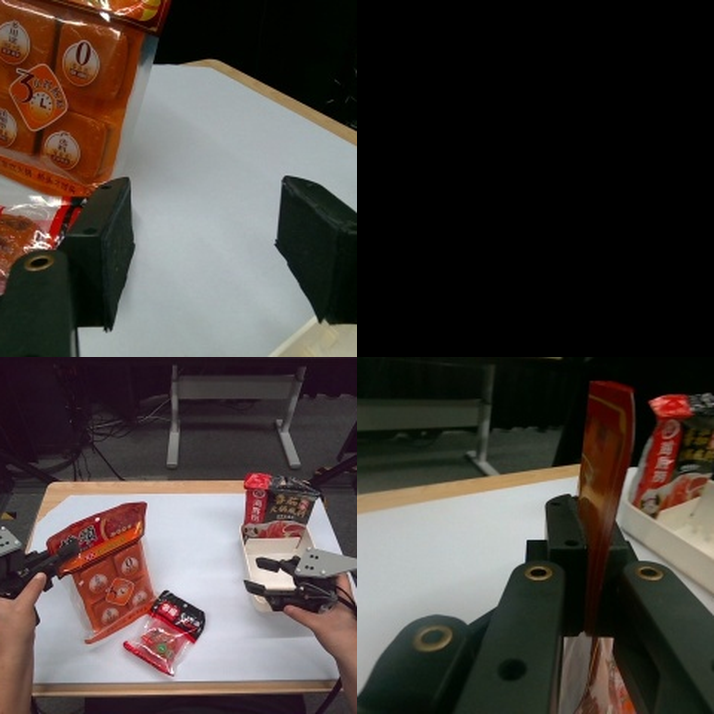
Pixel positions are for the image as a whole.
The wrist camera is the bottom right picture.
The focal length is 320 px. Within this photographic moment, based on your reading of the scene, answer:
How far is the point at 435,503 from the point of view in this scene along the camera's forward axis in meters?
0.473

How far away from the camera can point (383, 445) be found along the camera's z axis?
6.598 ft

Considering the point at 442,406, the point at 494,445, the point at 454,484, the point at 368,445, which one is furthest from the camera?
the point at 494,445

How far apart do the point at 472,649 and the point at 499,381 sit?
2522 mm

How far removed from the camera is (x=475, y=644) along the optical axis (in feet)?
0.214

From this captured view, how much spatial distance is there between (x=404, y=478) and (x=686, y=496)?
5.233ft

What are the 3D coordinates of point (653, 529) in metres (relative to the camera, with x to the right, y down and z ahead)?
(0.169, -0.010, 0.453)

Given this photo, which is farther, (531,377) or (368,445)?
(531,377)

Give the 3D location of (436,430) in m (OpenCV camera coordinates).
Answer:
(-0.669, -0.713, 2.230)

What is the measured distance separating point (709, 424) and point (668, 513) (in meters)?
0.138

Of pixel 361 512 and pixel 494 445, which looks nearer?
pixel 361 512

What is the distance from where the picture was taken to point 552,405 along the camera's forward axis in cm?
268.4

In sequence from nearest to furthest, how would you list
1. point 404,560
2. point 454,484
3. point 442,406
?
point 404,560 → point 454,484 → point 442,406

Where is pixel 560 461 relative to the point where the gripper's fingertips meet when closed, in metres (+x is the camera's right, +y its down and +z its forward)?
(0.120, -0.382, 1.587)

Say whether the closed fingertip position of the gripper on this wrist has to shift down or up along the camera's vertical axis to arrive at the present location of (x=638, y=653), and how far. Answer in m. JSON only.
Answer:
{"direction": "down", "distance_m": 0.030}

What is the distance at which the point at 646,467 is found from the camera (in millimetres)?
444

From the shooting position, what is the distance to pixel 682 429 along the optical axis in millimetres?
424

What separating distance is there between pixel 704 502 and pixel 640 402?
102.4cm

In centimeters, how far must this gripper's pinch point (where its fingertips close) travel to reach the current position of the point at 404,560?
31.1

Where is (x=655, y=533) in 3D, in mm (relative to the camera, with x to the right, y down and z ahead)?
(171, -3, 453)

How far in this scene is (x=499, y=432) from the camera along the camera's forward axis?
100.59 inches

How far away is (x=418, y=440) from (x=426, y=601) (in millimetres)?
2061

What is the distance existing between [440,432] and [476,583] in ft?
7.053

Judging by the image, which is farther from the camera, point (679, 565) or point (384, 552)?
point (679, 565)

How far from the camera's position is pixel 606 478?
0.080 m

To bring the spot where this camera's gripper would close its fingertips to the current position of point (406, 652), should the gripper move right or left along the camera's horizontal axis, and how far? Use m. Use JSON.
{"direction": "left", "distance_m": 0.032}

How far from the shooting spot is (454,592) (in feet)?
1.142
